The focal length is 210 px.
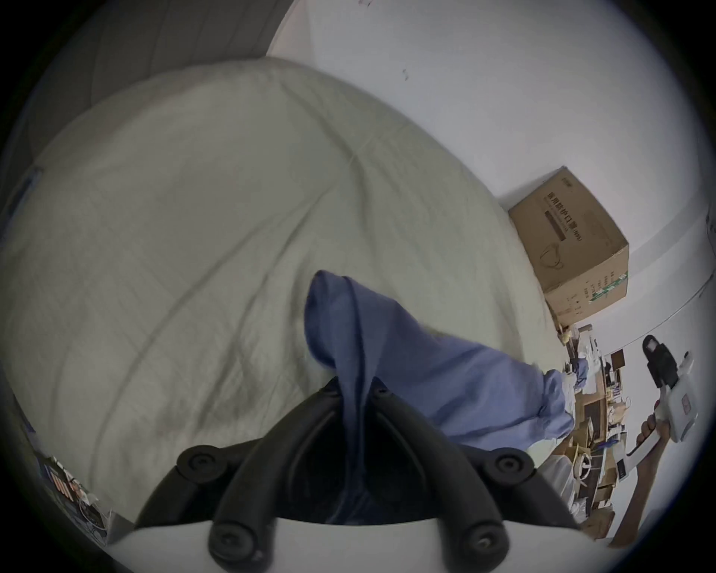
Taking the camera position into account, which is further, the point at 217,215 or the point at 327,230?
the point at 327,230

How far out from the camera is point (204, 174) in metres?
0.172

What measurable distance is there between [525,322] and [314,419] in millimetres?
492

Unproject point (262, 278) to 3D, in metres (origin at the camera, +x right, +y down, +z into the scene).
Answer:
(-0.075, -0.007, 0.156)

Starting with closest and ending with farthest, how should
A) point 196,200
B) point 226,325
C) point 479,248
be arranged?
point 226,325, point 196,200, point 479,248

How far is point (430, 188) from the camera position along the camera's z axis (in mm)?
443

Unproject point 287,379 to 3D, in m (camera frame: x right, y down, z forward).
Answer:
(-0.048, 0.062, 0.129)

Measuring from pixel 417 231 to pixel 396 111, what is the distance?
0.788 m

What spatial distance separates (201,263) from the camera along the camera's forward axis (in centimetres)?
13.5

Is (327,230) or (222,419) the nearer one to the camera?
(222,419)

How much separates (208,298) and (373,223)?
20.0cm

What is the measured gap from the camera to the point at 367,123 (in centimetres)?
52.7

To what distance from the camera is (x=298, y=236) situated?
0.192m

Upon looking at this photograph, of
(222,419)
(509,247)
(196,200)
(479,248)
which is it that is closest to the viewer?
(222,419)

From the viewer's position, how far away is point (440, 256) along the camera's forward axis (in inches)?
11.72

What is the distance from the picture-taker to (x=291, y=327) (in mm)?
148

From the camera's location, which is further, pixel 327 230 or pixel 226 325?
pixel 327 230

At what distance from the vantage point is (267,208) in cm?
19.1

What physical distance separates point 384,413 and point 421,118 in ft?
3.521

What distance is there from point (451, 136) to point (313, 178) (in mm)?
914

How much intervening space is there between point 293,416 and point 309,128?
17.68 inches

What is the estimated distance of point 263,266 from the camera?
16.1 centimetres

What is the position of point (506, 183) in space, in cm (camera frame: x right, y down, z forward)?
(81.1, -56.9, 89.0)
